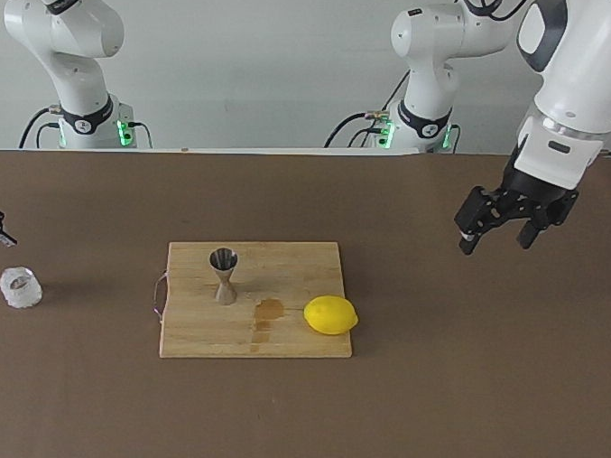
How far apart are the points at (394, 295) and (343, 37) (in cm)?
101.4
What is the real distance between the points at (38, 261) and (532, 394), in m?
0.918
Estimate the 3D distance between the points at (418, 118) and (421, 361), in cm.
61.9
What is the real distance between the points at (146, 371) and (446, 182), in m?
0.747
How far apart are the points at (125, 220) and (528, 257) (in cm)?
80.4
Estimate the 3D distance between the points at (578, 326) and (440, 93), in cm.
56.3
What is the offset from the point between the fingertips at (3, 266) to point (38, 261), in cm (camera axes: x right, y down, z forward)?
1.1, -0.8, 13.2
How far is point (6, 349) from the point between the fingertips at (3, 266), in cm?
14.5
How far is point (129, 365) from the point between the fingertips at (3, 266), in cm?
27.1
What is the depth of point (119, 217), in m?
1.140
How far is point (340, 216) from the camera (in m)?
1.146
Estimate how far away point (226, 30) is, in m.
1.690
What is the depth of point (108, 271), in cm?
106.0
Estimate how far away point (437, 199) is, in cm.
117.1
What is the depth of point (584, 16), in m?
0.541
